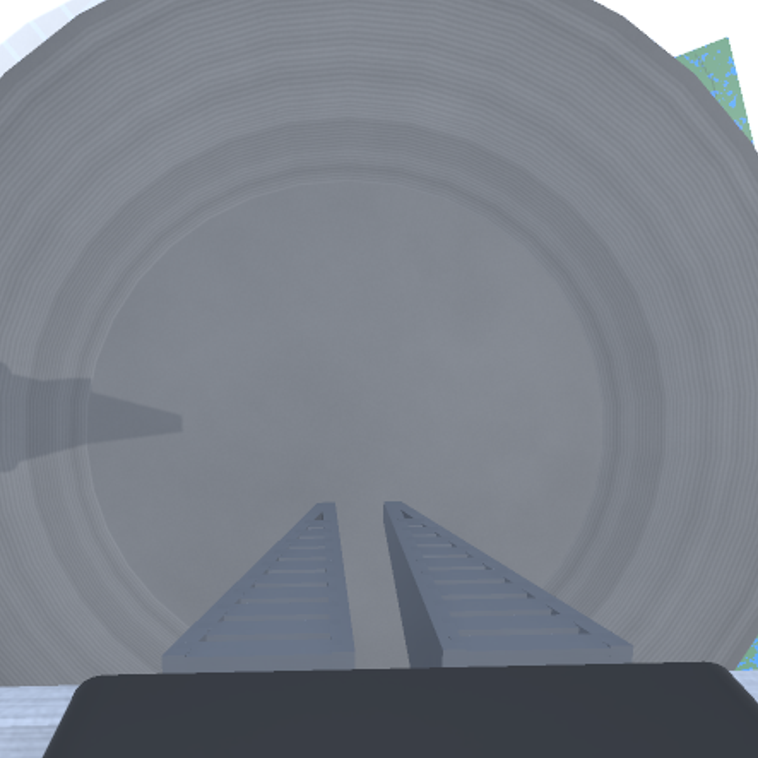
Does the TCP fall short of the plate near [341, 317] after 7 centimetres along its heading?
Answer: nope
Which way and how far, horizontally and vertically, to line the fingers up with the plate near [341, 317] in centimeters?
Answer: left 0.2 centimetres, up 3.4 centimetres
Along the tool's up/down axis, how far is the spot at [745, 158] from the gripper's pointing line in centimeters?
Answer: up 7.7 centimetres
Operator question: is the spot at [745, 158] on the right of the gripper?
Answer: yep
Is the arm lined up on the spot at [370, 449], give or take 2 centimetres?
Answer: yep
